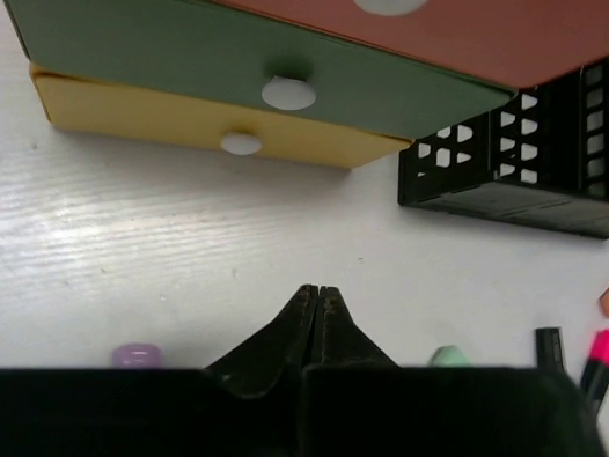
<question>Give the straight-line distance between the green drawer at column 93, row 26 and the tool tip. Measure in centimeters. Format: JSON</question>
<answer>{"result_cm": 11.3}</answer>
